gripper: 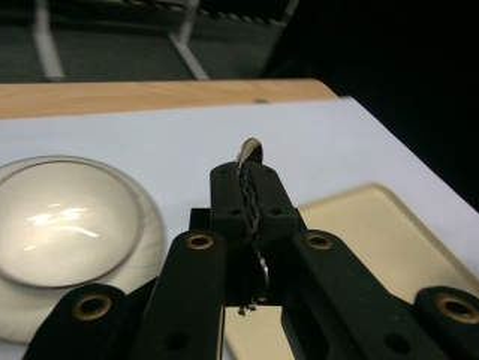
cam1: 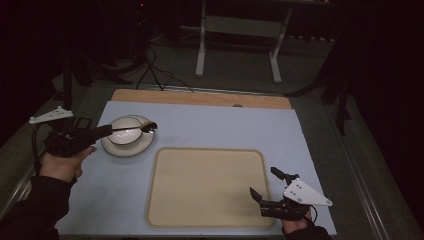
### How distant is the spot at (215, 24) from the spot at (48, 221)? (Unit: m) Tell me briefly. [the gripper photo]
Around 2.37 metres.

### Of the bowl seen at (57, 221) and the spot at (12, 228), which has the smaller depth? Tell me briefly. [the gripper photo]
The closer one is the spot at (12, 228).

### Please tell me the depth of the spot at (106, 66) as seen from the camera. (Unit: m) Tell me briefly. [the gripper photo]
That's 1.53 metres.

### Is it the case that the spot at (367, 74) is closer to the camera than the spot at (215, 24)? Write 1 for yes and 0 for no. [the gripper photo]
1

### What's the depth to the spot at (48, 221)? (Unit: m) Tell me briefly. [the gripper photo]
Maybe 0.27 metres.

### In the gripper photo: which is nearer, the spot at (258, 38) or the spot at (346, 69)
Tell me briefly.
The spot at (346, 69), I think.

